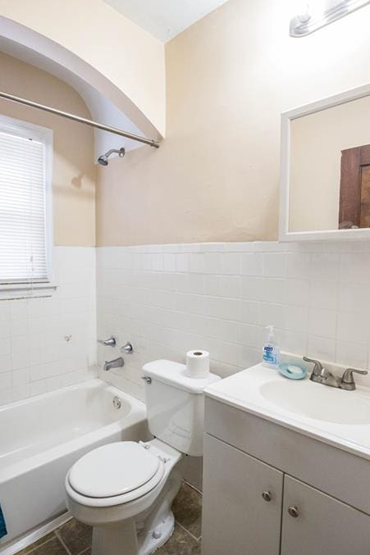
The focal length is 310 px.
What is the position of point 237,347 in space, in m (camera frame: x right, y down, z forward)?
(0.26, 0.34, 1.51)

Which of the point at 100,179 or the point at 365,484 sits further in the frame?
the point at 100,179

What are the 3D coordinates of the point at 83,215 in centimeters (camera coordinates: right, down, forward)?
(-79, -48, 238)

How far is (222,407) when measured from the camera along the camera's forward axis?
1.05m

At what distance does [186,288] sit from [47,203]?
1268mm

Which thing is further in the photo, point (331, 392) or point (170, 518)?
point (170, 518)

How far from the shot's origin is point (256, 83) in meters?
1.43

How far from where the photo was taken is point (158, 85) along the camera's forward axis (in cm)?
184

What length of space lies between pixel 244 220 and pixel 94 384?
1.70m

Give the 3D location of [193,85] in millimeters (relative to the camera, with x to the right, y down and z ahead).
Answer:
(46, -1059, 1707)

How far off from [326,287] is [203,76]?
1286 mm

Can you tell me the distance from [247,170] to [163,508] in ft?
5.50

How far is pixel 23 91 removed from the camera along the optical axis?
2.04 meters

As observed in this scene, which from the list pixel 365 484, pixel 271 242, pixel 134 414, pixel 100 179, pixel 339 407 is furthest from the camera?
pixel 100 179

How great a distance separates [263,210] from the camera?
4.61 ft

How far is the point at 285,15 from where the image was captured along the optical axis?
132cm

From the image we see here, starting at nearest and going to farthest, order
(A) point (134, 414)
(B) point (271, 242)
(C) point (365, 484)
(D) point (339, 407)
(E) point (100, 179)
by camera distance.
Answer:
(C) point (365, 484)
(D) point (339, 407)
(B) point (271, 242)
(A) point (134, 414)
(E) point (100, 179)

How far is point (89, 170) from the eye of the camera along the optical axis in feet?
7.89

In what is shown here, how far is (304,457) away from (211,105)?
5.29 feet

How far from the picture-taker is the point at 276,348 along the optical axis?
51.8 inches

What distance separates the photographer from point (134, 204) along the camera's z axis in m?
2.09

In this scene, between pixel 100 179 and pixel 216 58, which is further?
pixel 100 179

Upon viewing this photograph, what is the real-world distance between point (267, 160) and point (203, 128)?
47 cm
